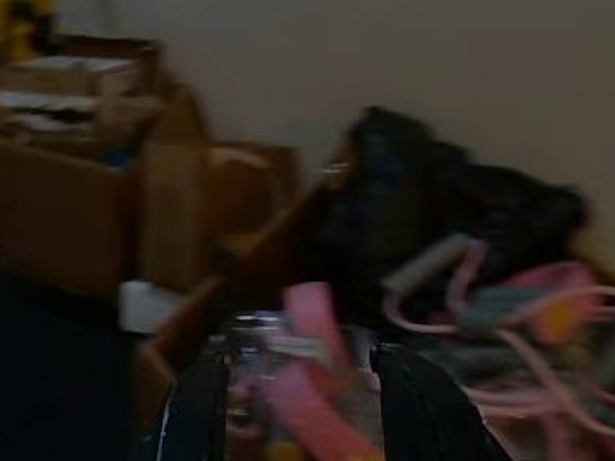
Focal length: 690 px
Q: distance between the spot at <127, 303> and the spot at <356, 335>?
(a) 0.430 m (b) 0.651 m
(a)
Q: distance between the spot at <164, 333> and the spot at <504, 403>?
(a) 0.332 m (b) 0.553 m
(a)
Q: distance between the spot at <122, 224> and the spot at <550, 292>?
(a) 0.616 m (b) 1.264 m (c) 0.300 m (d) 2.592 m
(a)
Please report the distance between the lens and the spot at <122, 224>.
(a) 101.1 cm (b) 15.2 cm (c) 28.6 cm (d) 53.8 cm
(a)
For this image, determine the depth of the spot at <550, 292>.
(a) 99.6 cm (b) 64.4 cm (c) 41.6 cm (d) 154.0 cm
(b)
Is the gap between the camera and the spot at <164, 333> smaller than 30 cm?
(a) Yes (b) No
(b)
